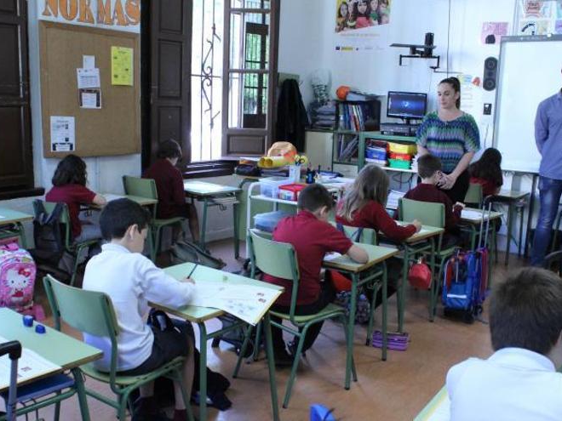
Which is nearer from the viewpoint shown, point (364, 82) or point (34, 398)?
point (34, 398)

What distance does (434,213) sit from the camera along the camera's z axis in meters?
4.39

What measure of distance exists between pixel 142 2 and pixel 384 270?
3615 millimetres

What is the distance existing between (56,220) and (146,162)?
1.65 m

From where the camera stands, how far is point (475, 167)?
19.2ft

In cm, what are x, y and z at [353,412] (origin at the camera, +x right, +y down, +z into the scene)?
(35, 98, 304)

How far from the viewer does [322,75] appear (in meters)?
7.62

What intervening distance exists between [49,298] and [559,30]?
17.8 feet

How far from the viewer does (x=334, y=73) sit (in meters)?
7.60

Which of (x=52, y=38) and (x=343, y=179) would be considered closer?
(x=52, y=38)

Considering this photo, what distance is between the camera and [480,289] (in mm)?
4428

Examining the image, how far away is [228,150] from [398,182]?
2.02 m

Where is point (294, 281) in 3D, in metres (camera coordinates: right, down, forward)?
(0.06, 0.35, 3.04)

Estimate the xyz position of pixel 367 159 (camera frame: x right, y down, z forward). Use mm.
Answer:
(965, -572, 7011)

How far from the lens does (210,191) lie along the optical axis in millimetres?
5507

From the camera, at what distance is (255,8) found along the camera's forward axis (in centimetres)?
642

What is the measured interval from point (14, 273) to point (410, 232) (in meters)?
2.45

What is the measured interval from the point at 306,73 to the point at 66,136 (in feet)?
11.2

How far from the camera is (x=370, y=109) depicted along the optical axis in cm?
718

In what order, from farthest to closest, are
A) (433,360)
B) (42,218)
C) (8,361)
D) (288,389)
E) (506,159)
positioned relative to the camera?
(506,159), (42,218), (433,360), (288,389), (8,361)

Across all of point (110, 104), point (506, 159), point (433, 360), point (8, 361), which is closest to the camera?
point (8, 361)

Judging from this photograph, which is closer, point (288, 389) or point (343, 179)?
point (288, 389)

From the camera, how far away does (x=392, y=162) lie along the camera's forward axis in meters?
6.81
